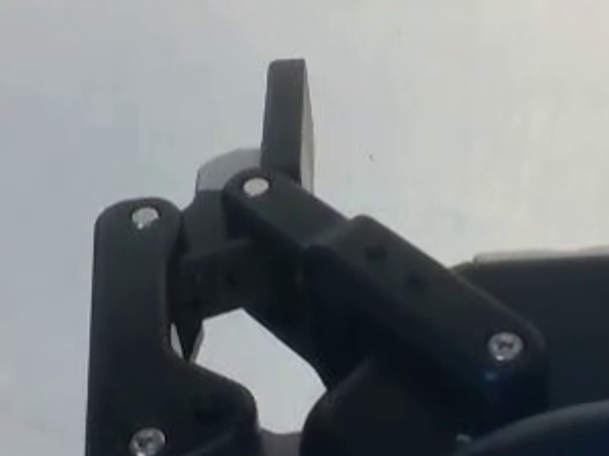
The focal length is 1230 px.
Report the depth value at the spot at pixel 31,237. (in mm)
approximately 639 mm
Report the depth value at the spot at pixel 416,178. (in mm)
approximately 607 mm
Report the depth value at the spot at pixel 72,169. (in mm)
approximately 610 mm
